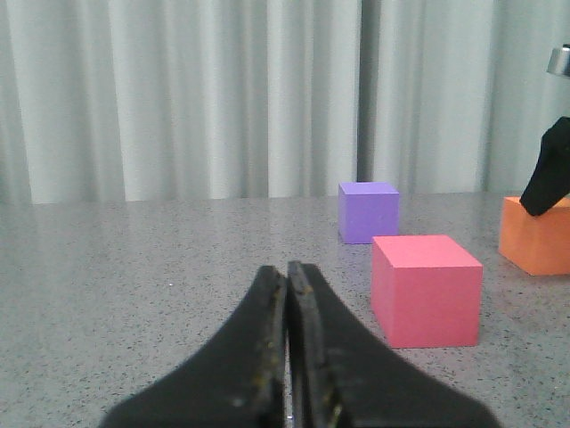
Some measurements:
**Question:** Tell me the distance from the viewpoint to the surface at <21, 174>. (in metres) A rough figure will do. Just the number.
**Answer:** 0.70

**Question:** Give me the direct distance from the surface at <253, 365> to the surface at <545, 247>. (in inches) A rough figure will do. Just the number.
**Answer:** 17

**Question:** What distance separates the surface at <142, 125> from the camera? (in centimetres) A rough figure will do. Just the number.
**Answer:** 69

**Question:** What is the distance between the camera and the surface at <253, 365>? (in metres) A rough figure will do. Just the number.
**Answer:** 0.06

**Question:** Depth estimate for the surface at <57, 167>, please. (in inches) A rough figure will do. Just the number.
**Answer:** 27

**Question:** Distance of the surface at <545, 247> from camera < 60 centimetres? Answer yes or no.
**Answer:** yes

